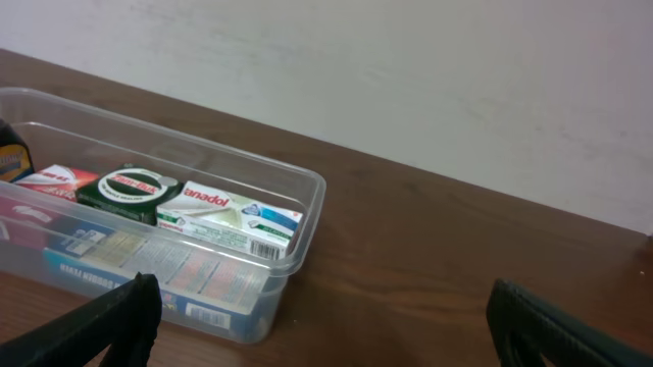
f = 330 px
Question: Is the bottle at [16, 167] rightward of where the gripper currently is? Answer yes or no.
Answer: No.

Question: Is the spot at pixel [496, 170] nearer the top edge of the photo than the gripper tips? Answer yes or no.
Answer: Yes.

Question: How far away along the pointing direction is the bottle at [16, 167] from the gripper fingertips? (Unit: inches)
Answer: Approx. 7.9 inches.

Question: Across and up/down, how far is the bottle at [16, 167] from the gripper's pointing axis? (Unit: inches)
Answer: 10.9 inches to the left, 1.6 inches down.

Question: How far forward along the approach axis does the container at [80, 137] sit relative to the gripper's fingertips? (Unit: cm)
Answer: Approx. 24.3 centimeters.

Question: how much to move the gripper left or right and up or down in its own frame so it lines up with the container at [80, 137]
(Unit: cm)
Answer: 24.5 centimeters to the left, 2.4 centimeters down.

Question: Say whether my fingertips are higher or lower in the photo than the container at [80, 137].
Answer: Lower.

